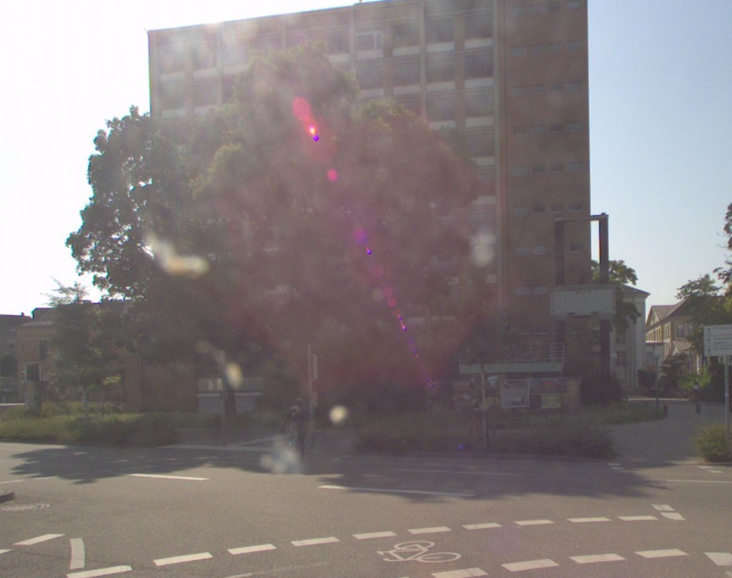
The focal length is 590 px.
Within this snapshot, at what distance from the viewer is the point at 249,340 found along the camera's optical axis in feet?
97.3

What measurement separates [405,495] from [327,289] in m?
27.3

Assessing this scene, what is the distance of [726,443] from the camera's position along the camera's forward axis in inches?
514

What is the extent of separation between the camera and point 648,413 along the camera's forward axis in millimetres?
24586

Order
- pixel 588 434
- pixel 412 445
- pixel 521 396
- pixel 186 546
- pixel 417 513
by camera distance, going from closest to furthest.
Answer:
pixel 186 546
pixel 417 513
pixel 588 434
pixel 412 445
pixel 521 396

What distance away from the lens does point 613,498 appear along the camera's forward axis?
27.7 ft

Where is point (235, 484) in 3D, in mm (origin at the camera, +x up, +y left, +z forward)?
(-3783, 2541, 11501)

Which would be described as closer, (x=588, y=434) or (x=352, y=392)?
(x=588, y=434)

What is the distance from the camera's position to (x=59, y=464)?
1691cm

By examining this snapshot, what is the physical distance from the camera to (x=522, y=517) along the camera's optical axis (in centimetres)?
727

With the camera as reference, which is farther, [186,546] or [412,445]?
[412,445]

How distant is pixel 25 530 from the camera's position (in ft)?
25.0

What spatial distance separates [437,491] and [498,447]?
6.52 meters

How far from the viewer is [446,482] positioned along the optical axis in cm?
1088

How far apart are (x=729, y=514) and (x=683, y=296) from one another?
159 feet

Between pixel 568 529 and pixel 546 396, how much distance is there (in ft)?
63.7

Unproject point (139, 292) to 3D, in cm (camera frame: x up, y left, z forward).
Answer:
(-45, 1220, 3485)

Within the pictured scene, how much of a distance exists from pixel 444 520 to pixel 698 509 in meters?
3.64

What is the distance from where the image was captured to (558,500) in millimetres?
8456

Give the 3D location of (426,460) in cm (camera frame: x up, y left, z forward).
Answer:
(-444, -161, 1505)

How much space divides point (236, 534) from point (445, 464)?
833 cm

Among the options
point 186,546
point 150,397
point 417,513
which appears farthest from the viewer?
point 150,397

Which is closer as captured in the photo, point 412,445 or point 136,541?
point 136,541
